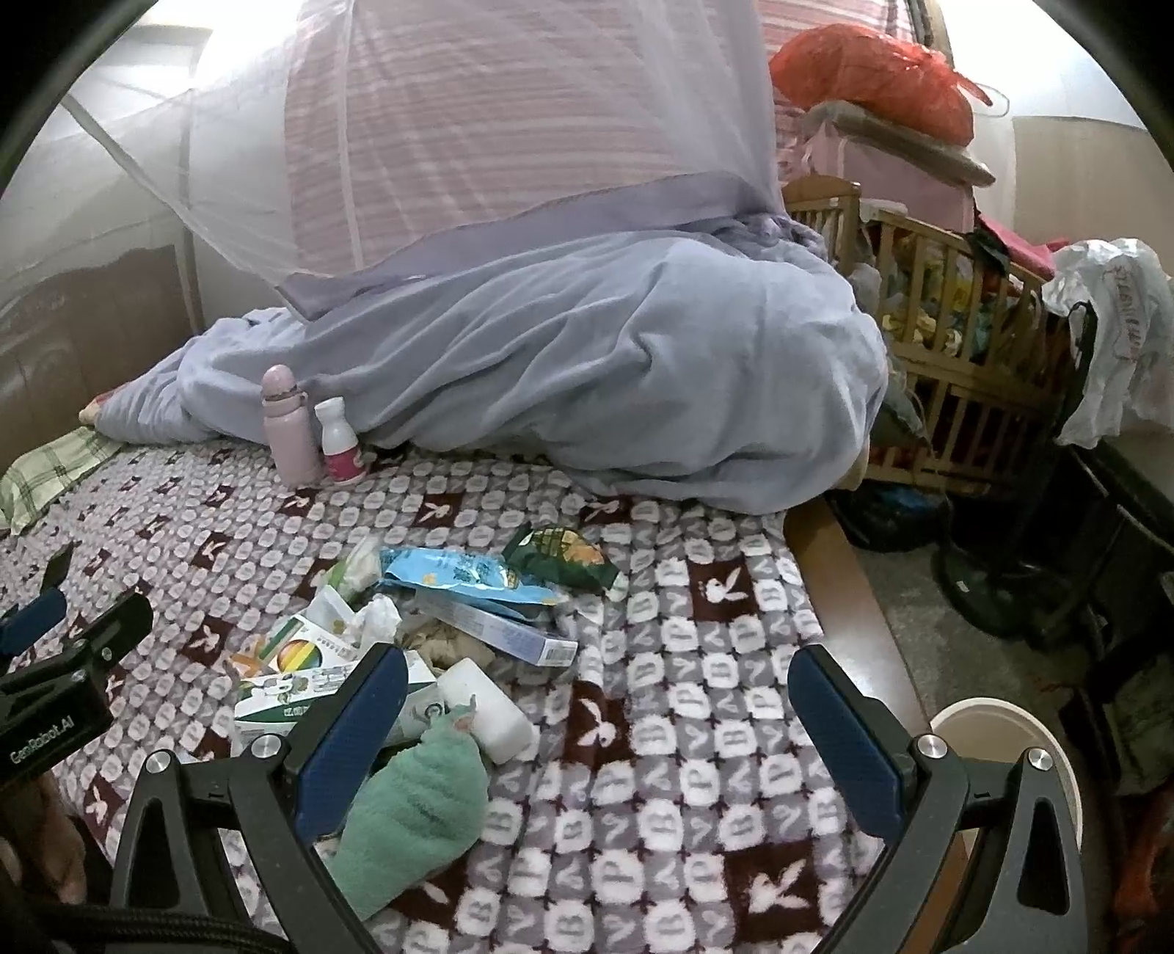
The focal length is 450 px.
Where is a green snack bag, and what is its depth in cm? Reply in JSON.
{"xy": [552, 555], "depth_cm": 34.5}
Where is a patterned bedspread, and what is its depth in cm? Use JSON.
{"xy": [674, 809], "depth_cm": 19.7}
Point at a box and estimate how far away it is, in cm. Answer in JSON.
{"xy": [503, 634], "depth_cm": 26.8}
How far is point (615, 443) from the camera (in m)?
0.392
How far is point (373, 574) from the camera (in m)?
0.336
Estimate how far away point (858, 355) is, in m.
0.330
